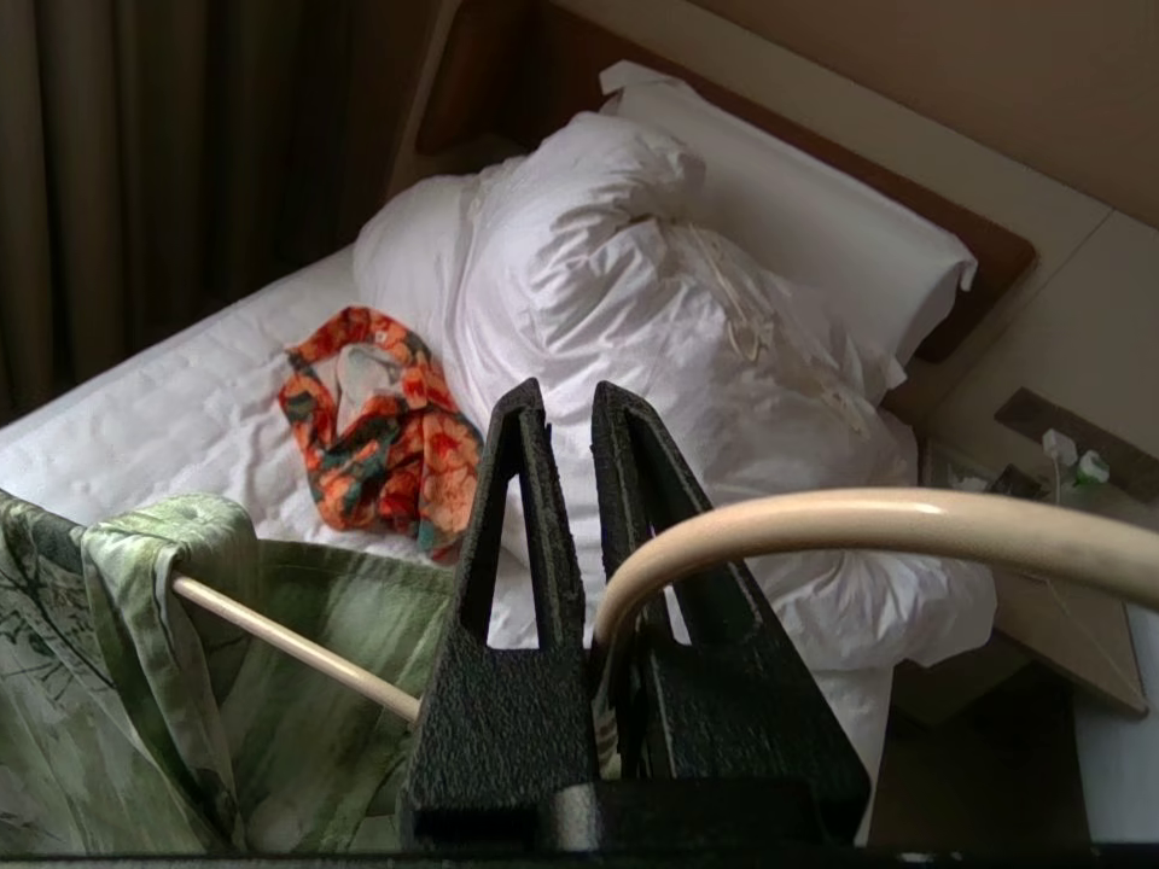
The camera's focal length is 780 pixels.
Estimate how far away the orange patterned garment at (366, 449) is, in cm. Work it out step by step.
Physical size ≈ 22.8 cm
Endpoints: (309, 483), (452, 399)
Size in pixels = √((452 - 309)² + (483 - 399)²) = 166 px
Depth = focal length × physical size / size in pixels = 780 × 22.8 / 166 = 107.1 cm
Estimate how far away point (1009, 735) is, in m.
1.844
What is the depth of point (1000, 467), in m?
1.741
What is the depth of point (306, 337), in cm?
127.3
